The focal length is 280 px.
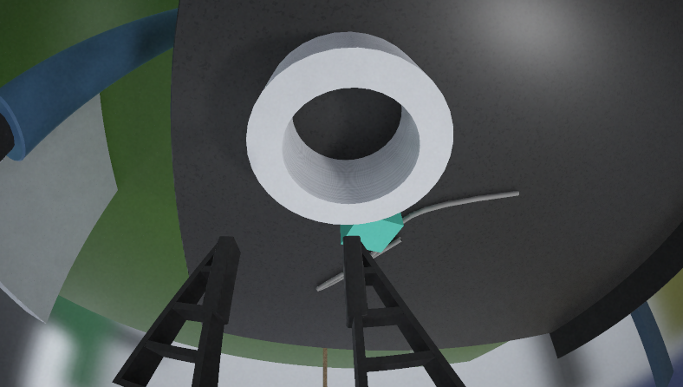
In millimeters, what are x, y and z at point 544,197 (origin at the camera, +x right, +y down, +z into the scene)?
(223, 4, 247)

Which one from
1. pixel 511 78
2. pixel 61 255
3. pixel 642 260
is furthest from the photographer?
pixel 61 255

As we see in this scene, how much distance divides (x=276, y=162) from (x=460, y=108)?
5.26 inches

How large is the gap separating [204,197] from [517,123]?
0.909 feet

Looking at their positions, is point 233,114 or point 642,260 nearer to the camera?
point 233,114

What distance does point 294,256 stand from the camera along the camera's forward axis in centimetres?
29.2

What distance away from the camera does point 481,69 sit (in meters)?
0.161

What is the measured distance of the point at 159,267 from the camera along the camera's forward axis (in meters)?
1.876

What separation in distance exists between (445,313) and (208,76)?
1.573ft

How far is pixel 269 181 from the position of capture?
160 mm

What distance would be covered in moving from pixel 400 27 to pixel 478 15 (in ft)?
0.177

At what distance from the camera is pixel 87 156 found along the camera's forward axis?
94.0 cm

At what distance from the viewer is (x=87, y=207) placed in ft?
3.302

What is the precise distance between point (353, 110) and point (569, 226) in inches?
13.30

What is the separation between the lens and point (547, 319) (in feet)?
1.938

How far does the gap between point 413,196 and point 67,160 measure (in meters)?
1.397

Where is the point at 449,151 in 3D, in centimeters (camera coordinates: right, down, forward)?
(6.2, -2.4, 14.9)

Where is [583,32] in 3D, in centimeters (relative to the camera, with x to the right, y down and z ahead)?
(18.8, -12.4, 12.9)

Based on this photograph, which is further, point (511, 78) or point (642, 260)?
point (642, 260)

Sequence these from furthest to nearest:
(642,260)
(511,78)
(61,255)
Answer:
(61,255) > (642,260) > (511,78)

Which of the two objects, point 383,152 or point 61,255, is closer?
point 383,152

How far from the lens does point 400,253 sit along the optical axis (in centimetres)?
29.6

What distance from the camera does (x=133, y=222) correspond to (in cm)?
150.8
